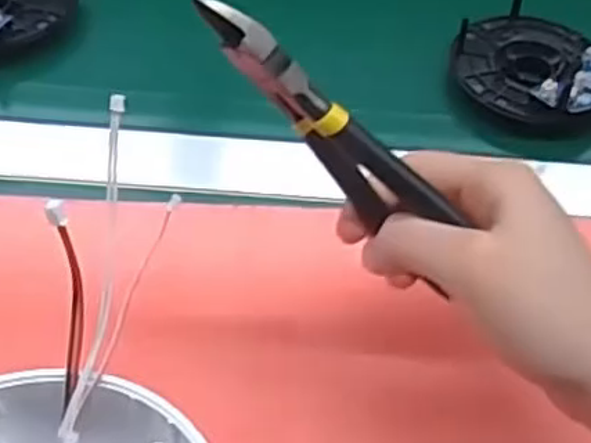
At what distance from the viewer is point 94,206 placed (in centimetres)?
37.4

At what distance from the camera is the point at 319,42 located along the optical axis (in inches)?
30.47

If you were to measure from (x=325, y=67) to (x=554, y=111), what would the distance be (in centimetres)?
34.8

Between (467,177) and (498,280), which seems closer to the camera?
(498,280)

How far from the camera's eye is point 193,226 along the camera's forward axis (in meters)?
0.396

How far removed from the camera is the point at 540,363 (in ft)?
0.845

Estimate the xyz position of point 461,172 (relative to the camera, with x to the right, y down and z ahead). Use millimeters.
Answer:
(62, -18, 296)

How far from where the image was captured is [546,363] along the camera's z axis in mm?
257

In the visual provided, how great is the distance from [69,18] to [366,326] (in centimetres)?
29.3

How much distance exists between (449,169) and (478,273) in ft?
0.181

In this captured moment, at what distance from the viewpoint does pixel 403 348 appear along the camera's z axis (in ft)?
1.170

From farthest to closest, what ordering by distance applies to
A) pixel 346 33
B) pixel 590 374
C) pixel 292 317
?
pixel 346 33, pixel 292 317, pixel 590 374

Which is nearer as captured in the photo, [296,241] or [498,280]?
[498,280]

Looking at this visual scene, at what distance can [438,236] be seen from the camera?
262 millimetres

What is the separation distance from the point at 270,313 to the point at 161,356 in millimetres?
50

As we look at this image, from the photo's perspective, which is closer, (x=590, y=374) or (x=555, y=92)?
(x=590, y=374)

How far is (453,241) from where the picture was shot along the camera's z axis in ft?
0.851

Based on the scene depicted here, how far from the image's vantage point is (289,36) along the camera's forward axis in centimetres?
77.7

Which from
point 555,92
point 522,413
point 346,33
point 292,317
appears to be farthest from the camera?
point 346,33

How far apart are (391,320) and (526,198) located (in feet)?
0.349

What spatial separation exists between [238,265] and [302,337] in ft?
0.161

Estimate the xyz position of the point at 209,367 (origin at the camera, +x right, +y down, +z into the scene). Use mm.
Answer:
(-34, 59, 346)

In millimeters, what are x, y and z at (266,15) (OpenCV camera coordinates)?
(-28, -199, 778)
